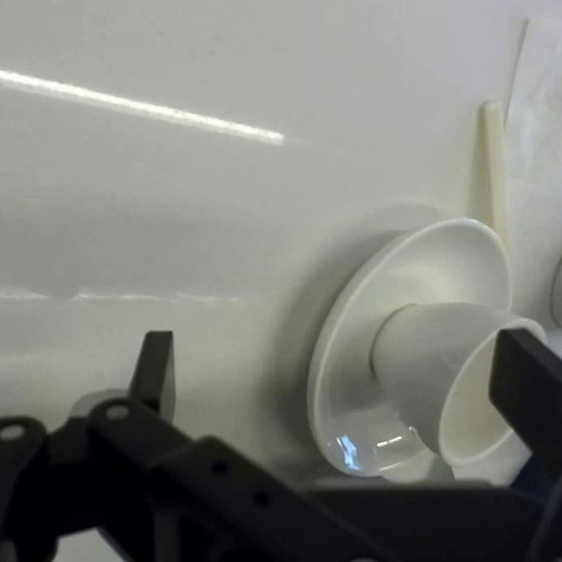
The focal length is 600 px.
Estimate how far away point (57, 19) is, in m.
0.150
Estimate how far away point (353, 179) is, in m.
0.222
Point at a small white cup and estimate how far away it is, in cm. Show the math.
Location: (435, 339)
Endpoints: (428, 447), (470, 304)
Size in the image = √((470 - 428)² + (447 - 304)²) = 149 px
Real size ≈ 5.7 cm
Depth = focal length · real size / size in the image = 600 · 5.7 / 149 = 23.0 cm
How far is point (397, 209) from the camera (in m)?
0.241
